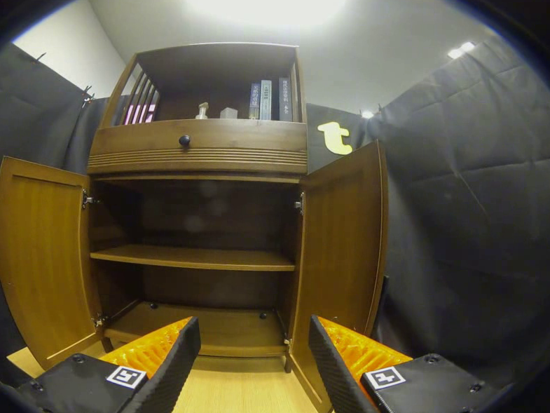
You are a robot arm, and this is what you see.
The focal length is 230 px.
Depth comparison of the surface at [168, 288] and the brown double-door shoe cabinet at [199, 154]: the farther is the surface at [168, 288].
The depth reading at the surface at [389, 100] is 133 centimetres.
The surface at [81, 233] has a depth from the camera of 38 centimetres.
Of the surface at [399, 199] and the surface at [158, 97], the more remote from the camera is the surface at [399, 199].
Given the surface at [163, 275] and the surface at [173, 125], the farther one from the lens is the surface at [163, 275].
